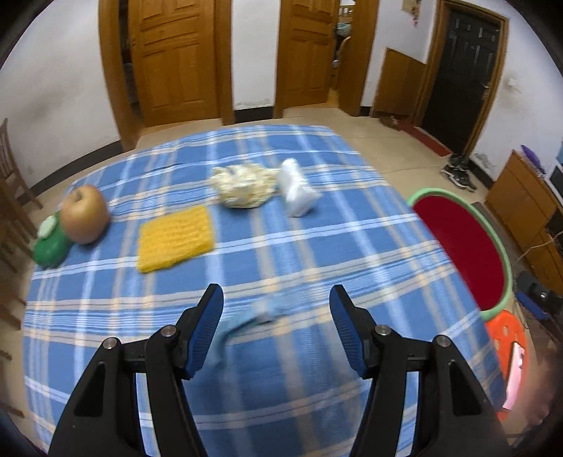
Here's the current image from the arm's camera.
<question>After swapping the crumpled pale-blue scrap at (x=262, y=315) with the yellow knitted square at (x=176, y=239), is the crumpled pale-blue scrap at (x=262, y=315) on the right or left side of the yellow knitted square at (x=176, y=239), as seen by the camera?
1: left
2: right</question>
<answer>1</answer>
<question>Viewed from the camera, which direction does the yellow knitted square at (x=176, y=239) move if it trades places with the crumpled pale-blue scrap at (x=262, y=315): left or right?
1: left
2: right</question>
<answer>2</answer>
